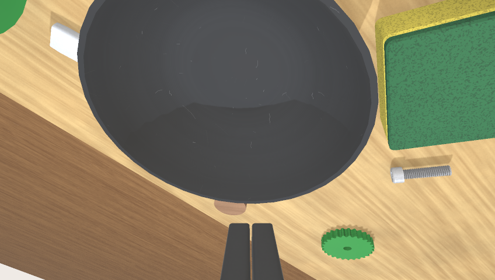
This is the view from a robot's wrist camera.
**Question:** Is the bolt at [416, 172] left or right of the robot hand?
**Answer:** right

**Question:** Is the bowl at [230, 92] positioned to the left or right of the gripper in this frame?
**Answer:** left

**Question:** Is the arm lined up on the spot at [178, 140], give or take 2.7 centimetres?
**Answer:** no

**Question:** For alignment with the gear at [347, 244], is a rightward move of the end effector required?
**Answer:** yes

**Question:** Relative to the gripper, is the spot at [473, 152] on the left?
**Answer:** no

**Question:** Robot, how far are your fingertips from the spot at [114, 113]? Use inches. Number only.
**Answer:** 4.5

